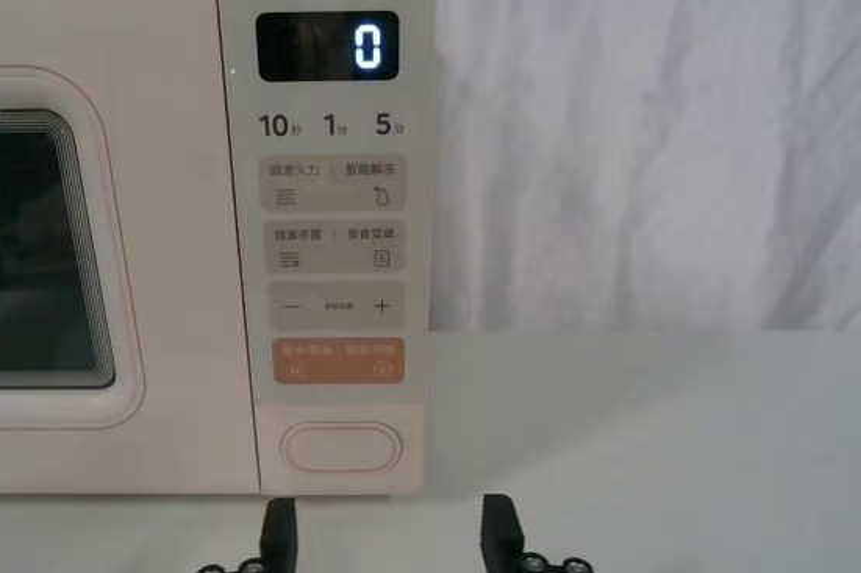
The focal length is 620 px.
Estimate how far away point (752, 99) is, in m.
0.508
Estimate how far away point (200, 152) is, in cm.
24.0
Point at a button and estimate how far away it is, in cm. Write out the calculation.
Position in the image: (341, 448)
Edge pixels: (280, 448), (400, 448)
Span in the image = 400 - 280 = 120 px
Real span ≈ 5.7 cm
Depth = focal length · real span / span in the image = 620 · 5.7 / 120 = 29.4 cm
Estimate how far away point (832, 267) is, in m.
0.557
